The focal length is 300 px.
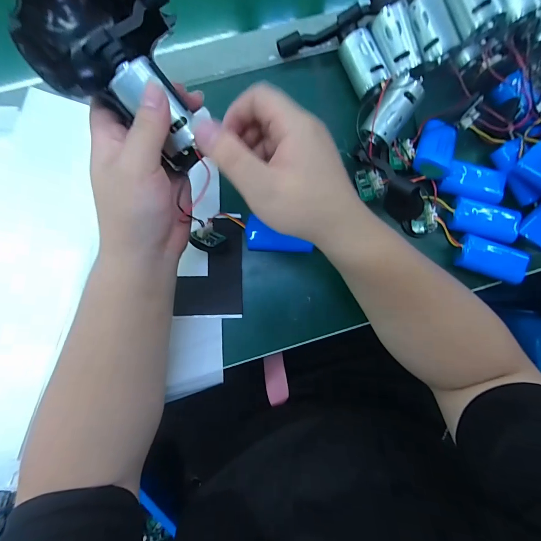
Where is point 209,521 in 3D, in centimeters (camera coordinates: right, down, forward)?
(-5.0, 20.6, 24.6)

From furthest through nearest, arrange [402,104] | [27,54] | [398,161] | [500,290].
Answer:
[500,290] > [398,161] > [402,104] > [27,54]

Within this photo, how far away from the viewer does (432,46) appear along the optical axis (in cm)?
29.5

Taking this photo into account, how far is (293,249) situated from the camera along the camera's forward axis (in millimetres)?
312

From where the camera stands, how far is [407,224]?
0.32m

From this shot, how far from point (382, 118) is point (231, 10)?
2.563 ft

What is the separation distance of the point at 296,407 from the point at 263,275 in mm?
191

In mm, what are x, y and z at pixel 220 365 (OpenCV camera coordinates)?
(-51, 97, 307)

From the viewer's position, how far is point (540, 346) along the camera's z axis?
2.102 ft

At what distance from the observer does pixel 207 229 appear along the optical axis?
0.29 m

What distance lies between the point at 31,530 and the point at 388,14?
1.696ft

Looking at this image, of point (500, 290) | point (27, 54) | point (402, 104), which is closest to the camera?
point (27, 54)

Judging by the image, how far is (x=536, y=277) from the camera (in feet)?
2.12

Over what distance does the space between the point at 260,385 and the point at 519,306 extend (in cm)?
63.4

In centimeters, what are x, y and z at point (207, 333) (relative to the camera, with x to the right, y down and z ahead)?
(-6.4, 6.3, 30.3)

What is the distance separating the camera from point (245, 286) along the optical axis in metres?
0.31

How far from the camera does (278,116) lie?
0.646 ft

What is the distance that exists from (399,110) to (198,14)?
0.79 metres

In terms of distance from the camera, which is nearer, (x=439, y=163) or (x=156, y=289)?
(x=156, y=289)

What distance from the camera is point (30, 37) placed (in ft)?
0.59

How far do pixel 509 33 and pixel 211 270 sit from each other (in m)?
0.38

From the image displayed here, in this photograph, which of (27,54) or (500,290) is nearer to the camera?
(27,54)
